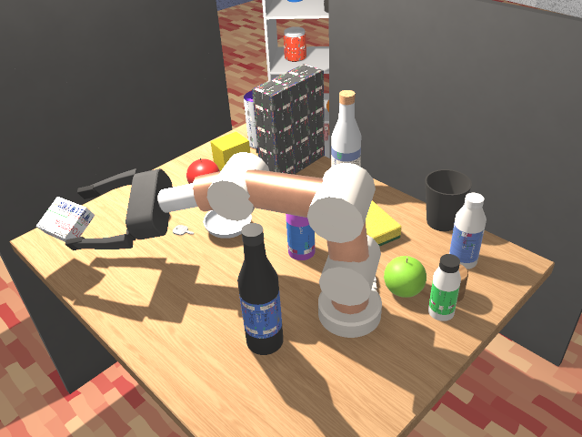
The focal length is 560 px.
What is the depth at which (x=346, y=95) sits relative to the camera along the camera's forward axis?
42.05 inches

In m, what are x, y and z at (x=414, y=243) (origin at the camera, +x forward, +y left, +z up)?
(1.072, -0.236, -0.048)

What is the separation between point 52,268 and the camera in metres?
1.064

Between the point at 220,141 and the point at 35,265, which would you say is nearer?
the point at 35,265

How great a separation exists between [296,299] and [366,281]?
190 millimetres

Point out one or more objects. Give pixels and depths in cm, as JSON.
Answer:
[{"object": "box", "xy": [65, 219], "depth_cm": 98.7}, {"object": "bottle", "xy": [445, 289], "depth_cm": 87.3}, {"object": "cup", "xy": [445, 203], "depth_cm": 104.3}]

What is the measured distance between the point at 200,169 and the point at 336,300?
484 mm

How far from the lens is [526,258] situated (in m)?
1.026

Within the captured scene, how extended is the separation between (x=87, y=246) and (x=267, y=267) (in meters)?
0.358

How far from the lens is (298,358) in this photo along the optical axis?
2.861 feet

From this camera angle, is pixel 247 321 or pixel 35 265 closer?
pixel 247 321

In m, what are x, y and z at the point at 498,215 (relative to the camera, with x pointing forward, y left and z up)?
(1.465, -0.543, 0.008)

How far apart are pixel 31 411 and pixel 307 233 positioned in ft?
3.401

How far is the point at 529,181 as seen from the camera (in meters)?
1.353

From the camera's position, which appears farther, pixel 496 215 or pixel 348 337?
pixel 496 215

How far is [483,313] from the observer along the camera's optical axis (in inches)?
36.47

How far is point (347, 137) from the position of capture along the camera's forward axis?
1.104 m

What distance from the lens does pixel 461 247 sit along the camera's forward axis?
98.3 cm
